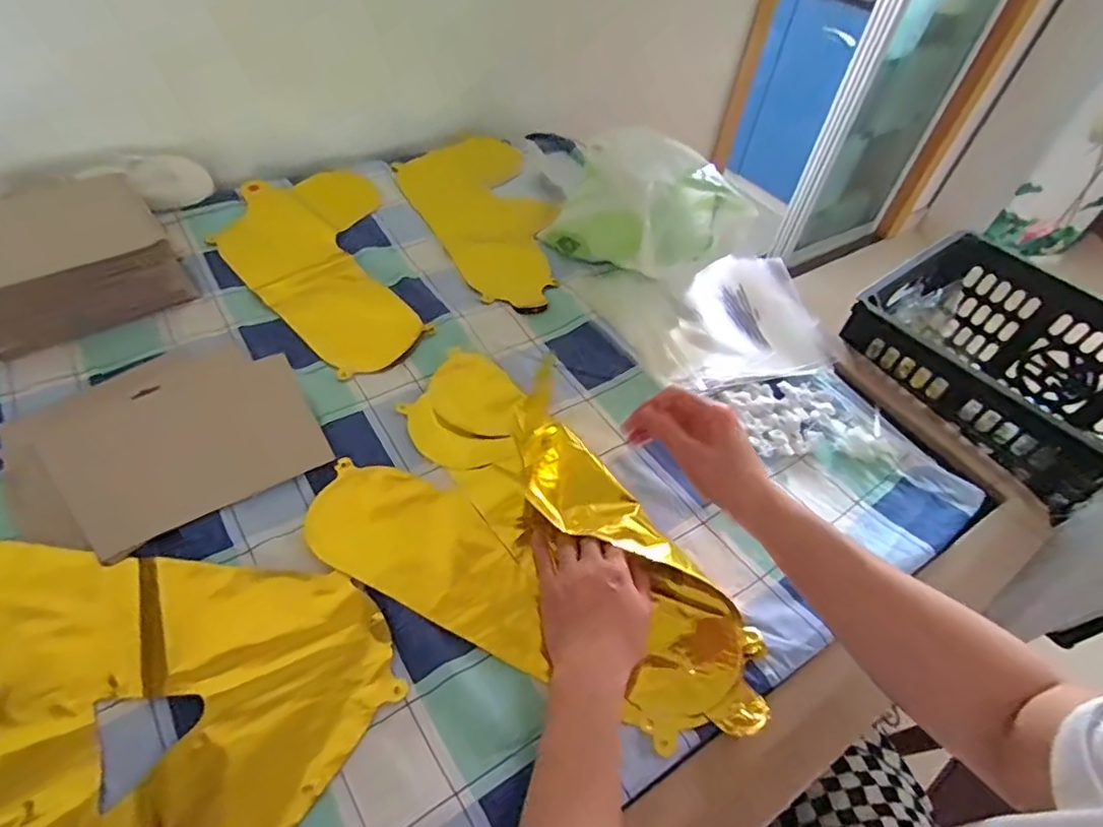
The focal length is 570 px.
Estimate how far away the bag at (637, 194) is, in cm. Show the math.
Endpoints: (581, 151), (749, 234)
Real size ≈ 24.8 cm
Size in pixels = √((749 - 581)² + (234 - 151)²) = 187 px
Depth = focal length × real size / size in pixels = 570 × 24.8 / 187 = 75.6 cm
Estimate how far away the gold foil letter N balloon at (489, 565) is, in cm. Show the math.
Endpoints: (336, 463), (767, 706)
Real size ≈ 44.0 cm
Size in pixels = √((767 - 336)² + (706 - 463)²) = 495 px
Depth = focal length × real size / size in pixels = 570 × 44.0 / 495 = 50.7 cm
